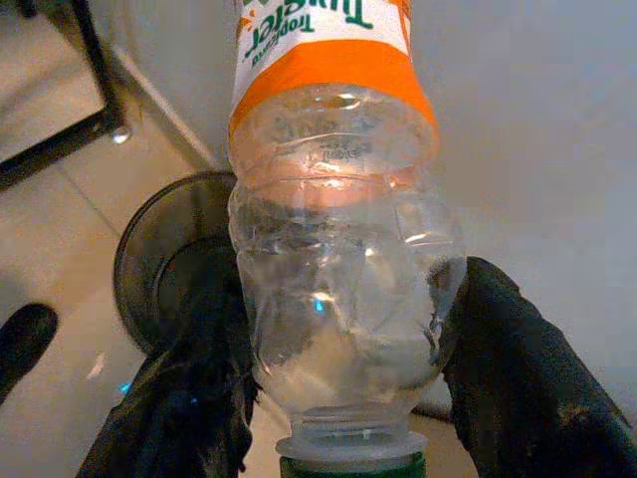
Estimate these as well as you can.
The distance between the lens and point <409, 347> is 74 mm.
Point <258, 114> lies at roughly 81 mm from the camera.
Checking point <41, 405> against point <267, 44>, the one with less depth is point <267, 44>.
Of point <565, 381> and point <44, 342>, the camera is farther from point <44, 342>.
